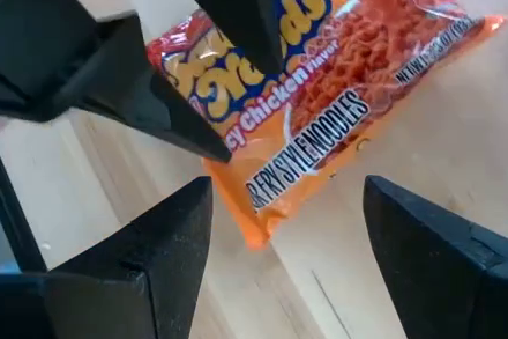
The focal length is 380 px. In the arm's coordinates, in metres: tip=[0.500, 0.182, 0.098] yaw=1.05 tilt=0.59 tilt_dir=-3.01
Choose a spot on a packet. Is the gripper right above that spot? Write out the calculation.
Packet: pixel (372, 22)
Where the gripper would land: (347, 184)
Error right in the image ≈ 0.018 m
Error up in the image ≈ 0.067 m
Image right, in the arm's axes = (cos(yaw), sin(yaw)) = (cos(1.05), sin(1.05)) = (0.498, 0.867)
Image up, in the arm's axes = (-sin(yaw), cos(yaw)) = (-0.867, 0.498)
Move = error right * image right + error up * image up = 0.018 * (0.498, 0.867) + 0.067 * (-0.867, 0.498) = (-0.049, 0.049) m
New position = tip + move = (0.500, 0.182) + (-0.049, 0.049) = (0.451, 0.231) m
Distance to move = sqrt((-0.049)^2 + 0.049^2) = 0.069 m
Lined up (within 0.02 m)? 0.069 >= 0.02, so no
